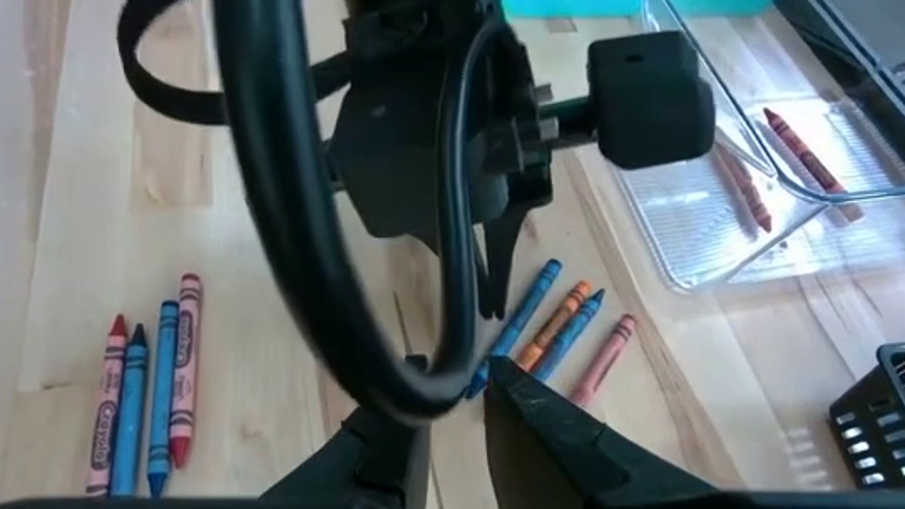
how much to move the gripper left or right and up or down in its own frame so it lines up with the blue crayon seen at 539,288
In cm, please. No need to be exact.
right: 5, down: 4
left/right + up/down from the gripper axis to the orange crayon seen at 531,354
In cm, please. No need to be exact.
right: 5, down: 6
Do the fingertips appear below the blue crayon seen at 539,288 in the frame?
yes
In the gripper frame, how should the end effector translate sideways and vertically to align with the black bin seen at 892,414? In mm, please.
right: 192, down: 71
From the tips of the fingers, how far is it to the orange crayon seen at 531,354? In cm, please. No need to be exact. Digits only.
16
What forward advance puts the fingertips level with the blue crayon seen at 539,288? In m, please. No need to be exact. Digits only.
0.17
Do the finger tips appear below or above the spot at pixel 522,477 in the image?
above
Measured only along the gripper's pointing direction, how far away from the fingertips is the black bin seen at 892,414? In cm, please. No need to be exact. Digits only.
10
